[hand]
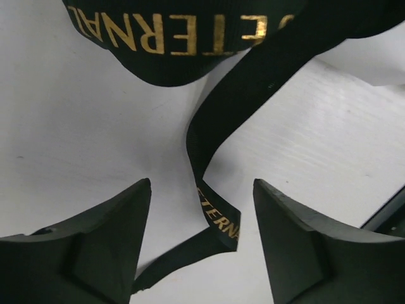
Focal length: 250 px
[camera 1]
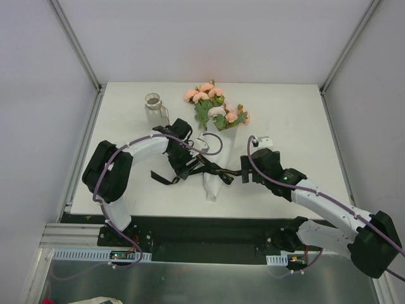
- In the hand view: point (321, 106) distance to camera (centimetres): 15
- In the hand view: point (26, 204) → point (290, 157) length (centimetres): 17
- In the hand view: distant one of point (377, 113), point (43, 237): point (377, 113)
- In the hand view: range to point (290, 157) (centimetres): 16
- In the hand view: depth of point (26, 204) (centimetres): 15
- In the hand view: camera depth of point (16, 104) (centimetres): 12
